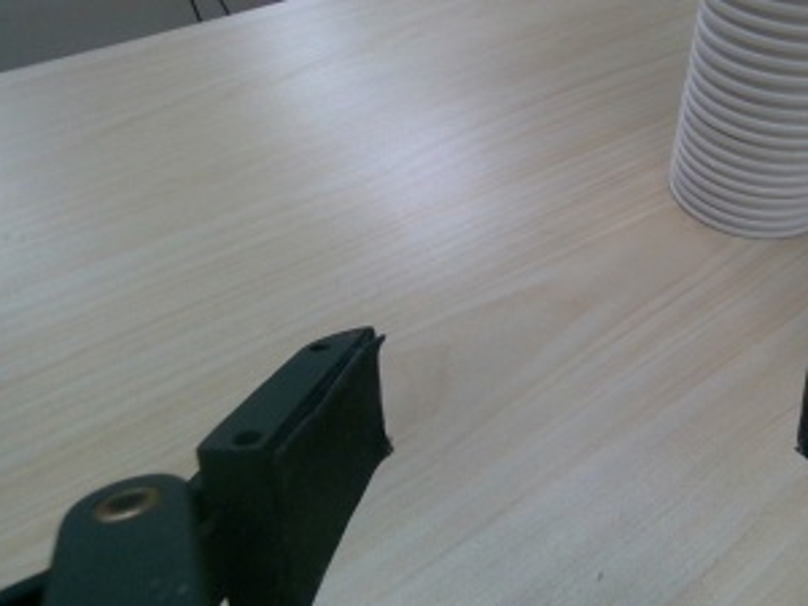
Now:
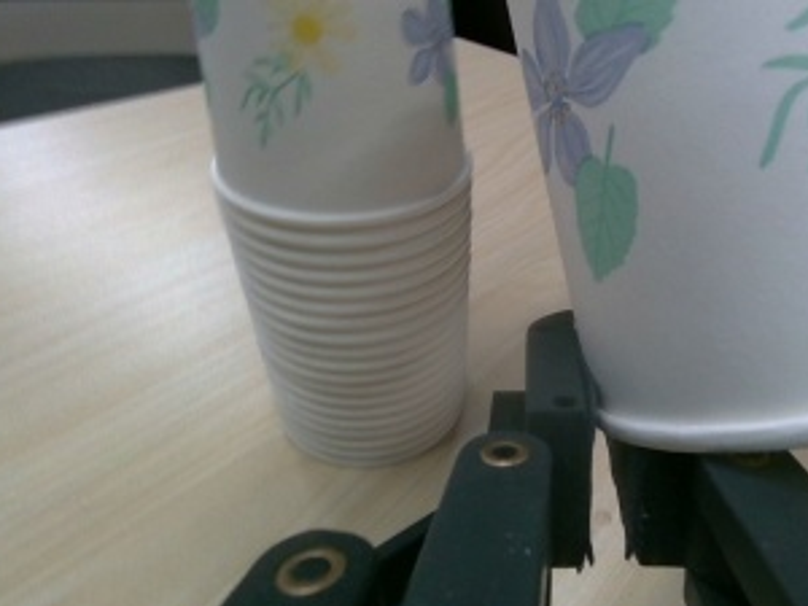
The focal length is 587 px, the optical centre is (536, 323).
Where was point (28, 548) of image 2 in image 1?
[508, 250]
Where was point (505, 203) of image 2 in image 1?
out of view
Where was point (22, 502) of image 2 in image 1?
[496, 222]
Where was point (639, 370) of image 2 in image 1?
out of view
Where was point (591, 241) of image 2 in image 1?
out of view
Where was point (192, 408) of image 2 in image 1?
[599, 178]
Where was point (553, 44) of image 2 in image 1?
out of view
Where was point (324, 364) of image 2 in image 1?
[762, 125]
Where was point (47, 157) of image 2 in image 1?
out of view
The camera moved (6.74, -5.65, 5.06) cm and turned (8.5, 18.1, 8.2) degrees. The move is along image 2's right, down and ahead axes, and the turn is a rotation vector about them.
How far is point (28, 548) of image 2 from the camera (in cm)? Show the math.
Match in image 1: (508, 250)
Lens distortion: small
Without the rotation = (508, 250) rotated by (-8.5, -18.1, -8.2) degrees = (309, 355)
Parallax in x = 309 - 28 = 281 px
Pixels from centre = 309 - 536 = -227 px
Depth = (focal length * move right - pixels from centre * move ahead) / parallax = (587 * 6.74 - (-227) * 5.06) / 281 = (3956.38 - (-1148.62)) / 281 = 5105 / 281 = 18.2 cm
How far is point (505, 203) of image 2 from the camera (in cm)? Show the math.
Match in image 1: out of view, so can't triangulate
Depth ~ 36.5 cm
